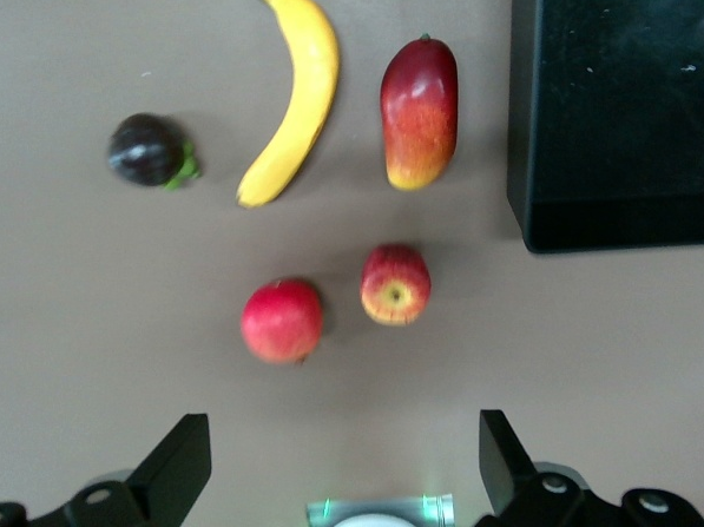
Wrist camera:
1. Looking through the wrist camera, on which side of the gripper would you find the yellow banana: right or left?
Left
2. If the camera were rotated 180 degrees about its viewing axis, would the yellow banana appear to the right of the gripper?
Yes
